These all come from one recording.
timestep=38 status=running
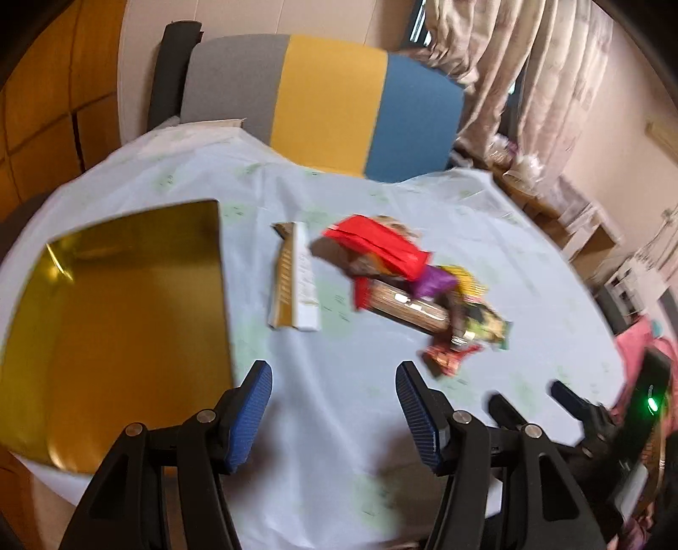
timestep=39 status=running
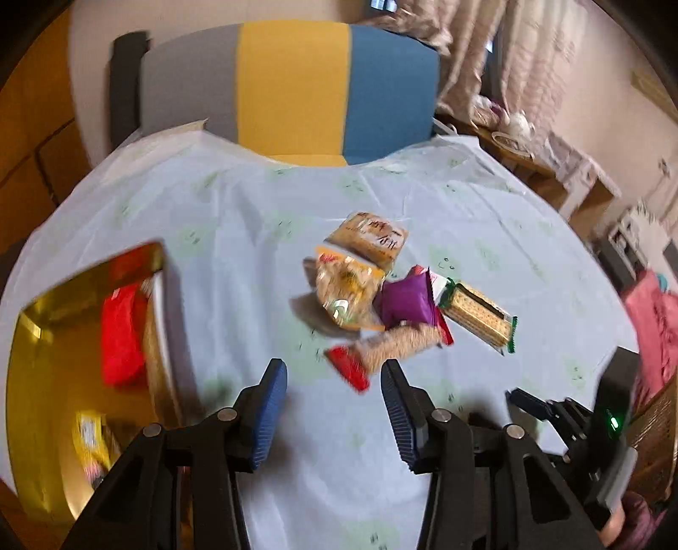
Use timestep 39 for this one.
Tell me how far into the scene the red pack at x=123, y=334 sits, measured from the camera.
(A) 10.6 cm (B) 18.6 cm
(B)
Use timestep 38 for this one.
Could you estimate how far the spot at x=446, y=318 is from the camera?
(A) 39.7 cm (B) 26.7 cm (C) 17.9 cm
(B)
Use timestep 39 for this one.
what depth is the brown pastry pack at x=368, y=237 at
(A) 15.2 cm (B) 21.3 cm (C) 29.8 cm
(C)
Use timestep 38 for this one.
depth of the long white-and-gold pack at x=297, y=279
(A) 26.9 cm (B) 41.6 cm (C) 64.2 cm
(A)
